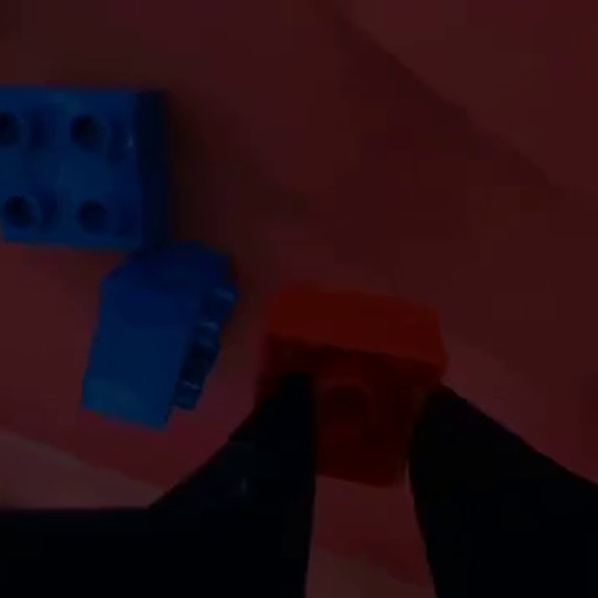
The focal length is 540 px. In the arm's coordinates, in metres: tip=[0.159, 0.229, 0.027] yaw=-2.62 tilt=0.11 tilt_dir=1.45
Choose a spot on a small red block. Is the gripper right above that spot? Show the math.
Small red block: pixel (348, 359)
Spot straight below the gripper: (364, 392)
Error right in the image ≈ -0.003 m
Error up in the image ≈ 0.012 m
Image right, in the arm's axes = (cos(yaw), sin(yaw)) = (cos(-2.62), sin(-2.62)) = (-0.867, -0.498)
Image up, in the arm's axes = (-sin(yaw), cos(yaw)) = (0.498, -0.867)
Move = error right · image right + error up · image up = -0.003 · (-0.867, -0.498) + 0.012 · (0.498, -0.867) = (0.009, -0.009) m
New position = tip + move = (0.159, 0.229) + (0.009, -0.009) = (0.168, 0.220) m
Length of the move = √(0.009² + (-0.009)²) = 0.013 m
Lined up (within 0.02 m)? 0.013 < 0.02, so yes
